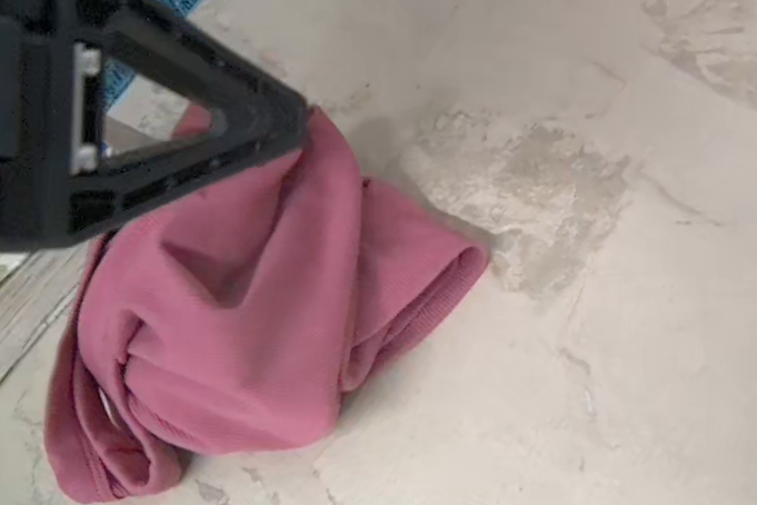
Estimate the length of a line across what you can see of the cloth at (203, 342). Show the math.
Physical size ≈ 20.4 cm
Endpoints: (45, 440), (423, 208)
Apparent size = √((423 − 45)² + (440 − 208)²) = 444 px
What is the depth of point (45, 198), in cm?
16.3
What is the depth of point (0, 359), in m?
0.448
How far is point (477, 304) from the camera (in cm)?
34.5
